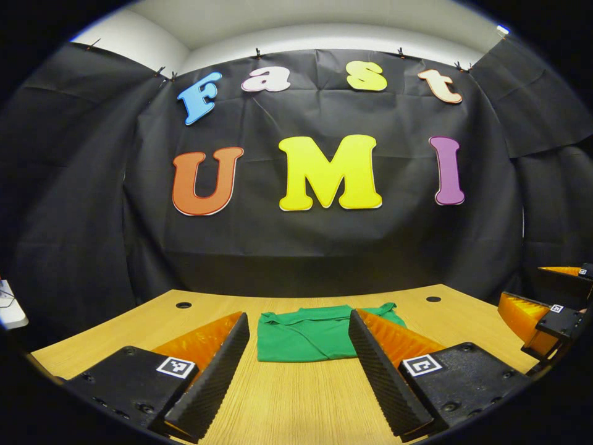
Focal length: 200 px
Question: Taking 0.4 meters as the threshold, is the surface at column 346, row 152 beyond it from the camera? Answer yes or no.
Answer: yes

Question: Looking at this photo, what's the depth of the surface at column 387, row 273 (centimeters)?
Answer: 61.5 centimeters

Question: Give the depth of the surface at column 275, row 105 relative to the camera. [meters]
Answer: 0.667 meters

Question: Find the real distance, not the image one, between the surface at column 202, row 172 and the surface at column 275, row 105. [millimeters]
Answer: 413 millimeters

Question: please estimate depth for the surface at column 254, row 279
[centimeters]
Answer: 63.6 centimeters

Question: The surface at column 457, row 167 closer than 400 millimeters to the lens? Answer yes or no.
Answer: no

